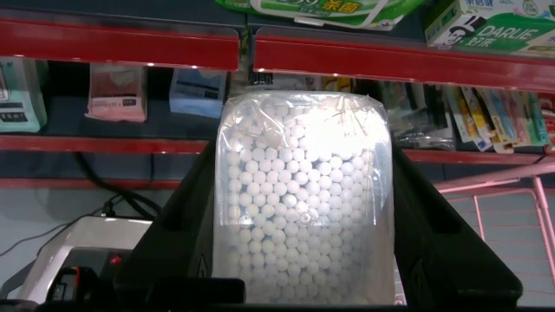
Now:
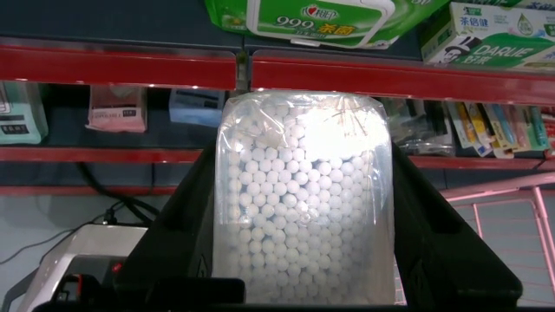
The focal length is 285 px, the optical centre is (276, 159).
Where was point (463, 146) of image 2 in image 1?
[463, 141]
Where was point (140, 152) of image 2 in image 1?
[140, 143]
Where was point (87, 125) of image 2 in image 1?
[86, 114]
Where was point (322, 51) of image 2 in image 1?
[326, 31]
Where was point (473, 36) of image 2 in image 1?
[478, 16]
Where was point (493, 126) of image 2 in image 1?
[494, 120]
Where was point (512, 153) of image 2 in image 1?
[511, 148]
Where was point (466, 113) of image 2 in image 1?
[467, 108]
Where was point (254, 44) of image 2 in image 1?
[257, 23]
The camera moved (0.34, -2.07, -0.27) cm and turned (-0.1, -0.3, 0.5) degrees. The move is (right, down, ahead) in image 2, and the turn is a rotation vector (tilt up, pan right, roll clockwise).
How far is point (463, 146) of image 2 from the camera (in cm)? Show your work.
Match in image 1: (463, 141)
Lens distortion: small
Without the rotation = (463, 141) rotated by (0.1, 0.3, -0.5) degrees = (465, 139)
Disparity in y = 139 - 146 = -7 px, too small to triangulate
Depth ≈ 72.9 cm
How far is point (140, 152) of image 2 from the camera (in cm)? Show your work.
Match in image 1: (140, 143)
Lens distortion: small
Without the rotation = (140, 143) rotated by (0.1, 0.3, -0.5) degrees = (142, 144)
Disparity in y = 144 - 152 = -8 px, too small to triangulate
Depth ≈ 67.4 cm
